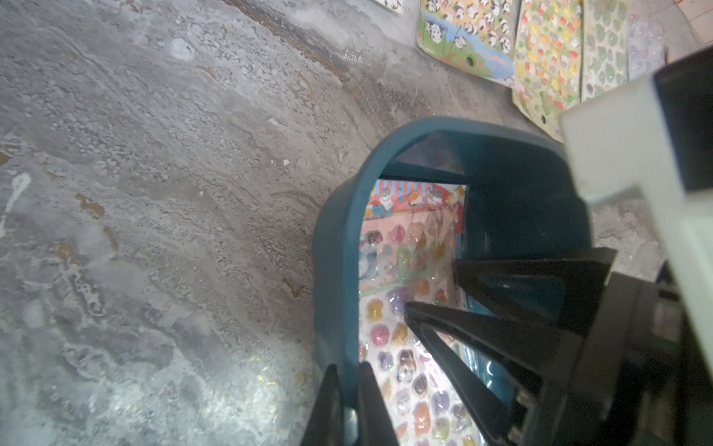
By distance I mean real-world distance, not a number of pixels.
### Calculate the distance from the spot at pixel [48, 231] to the spot at pixel [222, 22]. Roughly is fine.
12 cm.

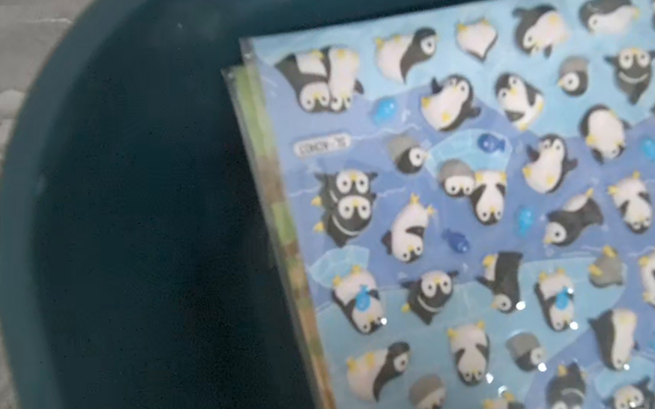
### Calculate the distance from the spot at pixel [649, 58] to the spot at pixel [38, 356]. Roughly is fine.
12 cm.

